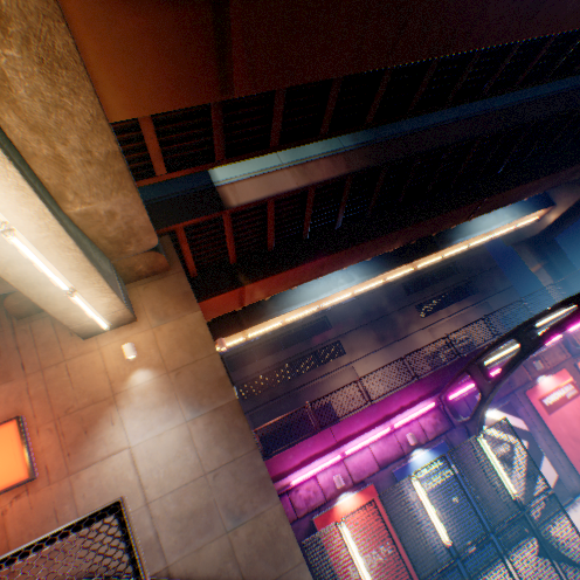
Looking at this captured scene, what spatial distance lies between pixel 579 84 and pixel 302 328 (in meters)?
29.0

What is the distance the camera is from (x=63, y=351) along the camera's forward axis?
11.1 metres

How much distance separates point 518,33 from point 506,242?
26.6m

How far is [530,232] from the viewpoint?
30.2 m

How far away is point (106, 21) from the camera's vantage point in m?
6.15

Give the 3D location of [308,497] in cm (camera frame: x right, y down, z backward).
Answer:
(71, 774, -1361)

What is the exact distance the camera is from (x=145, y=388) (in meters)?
10.9

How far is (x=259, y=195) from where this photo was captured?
46.7ft

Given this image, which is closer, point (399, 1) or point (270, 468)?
point (399, 1)

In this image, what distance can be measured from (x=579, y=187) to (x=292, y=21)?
90.3 ft

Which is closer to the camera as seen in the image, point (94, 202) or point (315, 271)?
point (94, 202)

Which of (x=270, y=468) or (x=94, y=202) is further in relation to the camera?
(x=270, y=468)

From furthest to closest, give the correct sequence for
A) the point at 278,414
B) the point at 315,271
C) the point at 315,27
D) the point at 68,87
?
the point at 278,414 > the point at 315,271 > the point at 315,27 > the point at 68,87

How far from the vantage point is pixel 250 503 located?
9776 millimetres

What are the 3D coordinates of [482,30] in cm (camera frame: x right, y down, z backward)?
(491, -656, -939)

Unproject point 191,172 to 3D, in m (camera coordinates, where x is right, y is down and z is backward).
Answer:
(-2.88, -3.47, -11.56)

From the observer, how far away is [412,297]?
135 feet

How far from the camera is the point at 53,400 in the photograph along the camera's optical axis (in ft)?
34.6

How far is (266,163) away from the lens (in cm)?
1489

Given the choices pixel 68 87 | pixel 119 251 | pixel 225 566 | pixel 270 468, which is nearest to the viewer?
pixel 68 87

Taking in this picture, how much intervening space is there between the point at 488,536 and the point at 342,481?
5135 mm

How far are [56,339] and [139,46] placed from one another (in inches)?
328

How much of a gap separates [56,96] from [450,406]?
1503 cm
